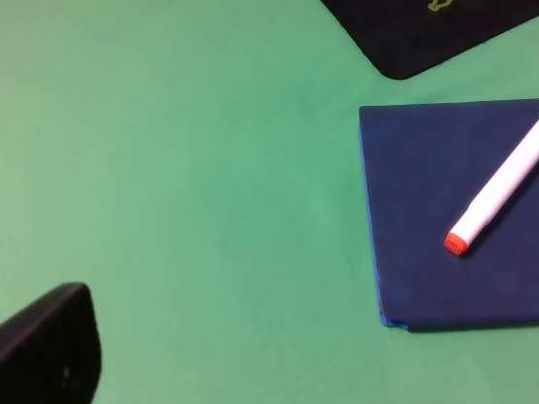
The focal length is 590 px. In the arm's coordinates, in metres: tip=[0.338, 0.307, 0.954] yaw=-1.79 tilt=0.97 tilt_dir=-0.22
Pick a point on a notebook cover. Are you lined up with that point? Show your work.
Notebook cover: pixel (529, 268)
Going straight down, the gripper lands: below the image
Error right in the image ≈ 0.130 m
Error up in the image ≈ 0.105 m
Image right, in the arm's axes = (cos(yaw), sin(yaw)) = (cos(-1.79), sin(-1.79)) = (-0.217, -0.976)
Image up, in the arm's axes = (-sin(yaw), cos(yaw)) = (0.976, -0.217)
Move = error right * image right + error up * image up = 0.130 * (-0.217, -0.976) + 0.105 * (0.976, -0.217) = (0.074, -0.150) m
Goal = tip + move = (0.338, 0.307) + (0.074, -0.150) = (0.412, 0.157) m
Distance to move = sqrt(0.074^2 + (-0.150)^2) = 0.167 m
Lined up (within 0.02 m)? 0.167 >= 0.02, so no
